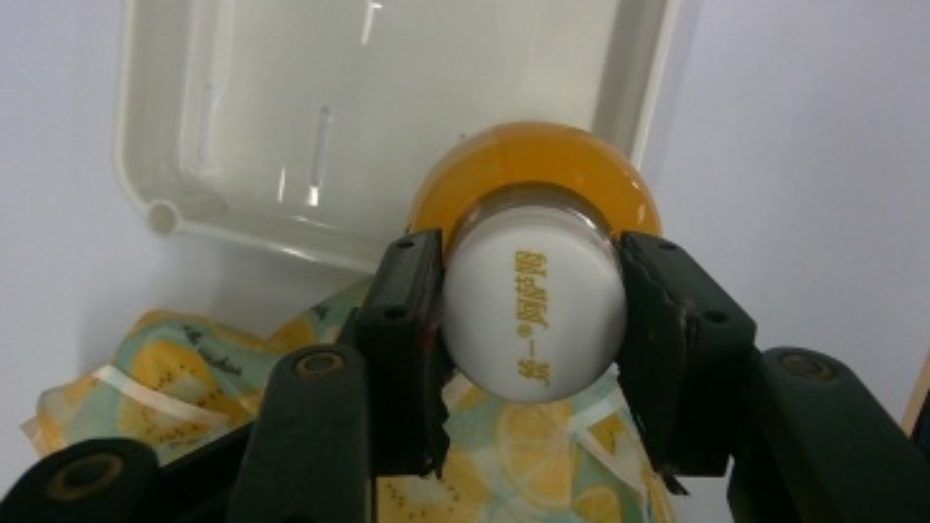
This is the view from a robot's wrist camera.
- 60 mm of clearance, enough for the white cap at (534,298)?
- yes
- Which is the closer of the two, the white cap at (534,298) or the cloth at (545,493)?
- The white cap is closest.
- Between the white-capped orange bottle at (534,194) and the cloth at (545,493), how far is it?
- About 133 mm, straight-line.
- distance camera the white-capped orange bottle at (534,194)
- 108 mm.
